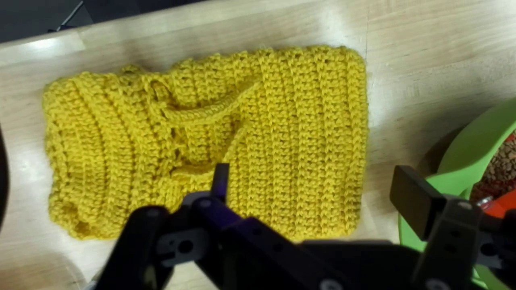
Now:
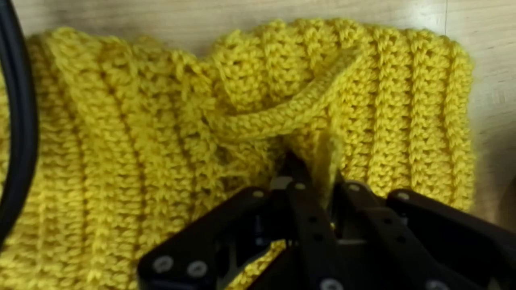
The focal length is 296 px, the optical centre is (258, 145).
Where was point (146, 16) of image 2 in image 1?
[157, 61]
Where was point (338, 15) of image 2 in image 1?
[281, 45]
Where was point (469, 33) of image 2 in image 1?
[387, 46]
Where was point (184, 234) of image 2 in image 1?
on the gripper
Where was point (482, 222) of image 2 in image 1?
on the gripper
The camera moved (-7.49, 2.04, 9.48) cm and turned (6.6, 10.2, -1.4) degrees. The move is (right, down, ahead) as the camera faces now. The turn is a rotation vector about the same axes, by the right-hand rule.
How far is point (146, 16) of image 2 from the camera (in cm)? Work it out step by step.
Same point in image 1: (157, 61)
Lens distortion: small
With the camera's turn undone = (157, 61) rotated by (-6.6, -10.2, 1.4) degrees = (99, 89)
Parallax in y = 89 - 16 = 73 px
Pixels from centre = 89 - 145 = -56 px
Depth = (focal length * move down - pixels from centre * move ahead) / parallax = (296 * 2.04 - (-56) * 9.48) / 73 = (603.84 - (-530.88)) / 73 = 1134.72 / 73 = 15.5 cm
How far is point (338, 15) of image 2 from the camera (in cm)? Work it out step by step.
Same point in image 1: (281, 45)
Lens distortion: small
With the camera's turn undone = (281, 45) rotated by (-6.6, -10.2, 1.4) degrees = (230, 82)
Parallax in x = 230 - 338 = -108 px
Pixels from centre = 230 - 258 = -28 px
Depth = (focal length * move right - pixels from centre * move ahead) / parallax = (296 * (-7.49) - (-28) * 9.48) / (-108) = (-2217.04 - (-265.44)) / (-108) = -1951.6 / (-108) = 18.1 cm
